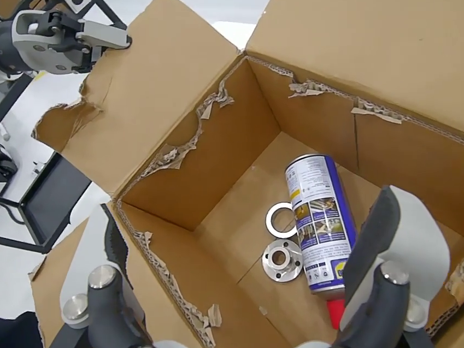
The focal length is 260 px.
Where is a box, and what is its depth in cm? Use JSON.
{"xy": [435, 80], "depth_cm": 19.3}
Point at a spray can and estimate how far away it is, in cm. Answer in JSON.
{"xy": [326, 230], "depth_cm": 28.3}
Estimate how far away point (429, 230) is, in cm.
8.0
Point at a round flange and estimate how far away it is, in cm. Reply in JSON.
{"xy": [282, 260], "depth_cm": 34.9}
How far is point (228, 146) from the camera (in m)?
0.372
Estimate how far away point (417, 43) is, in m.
0.204
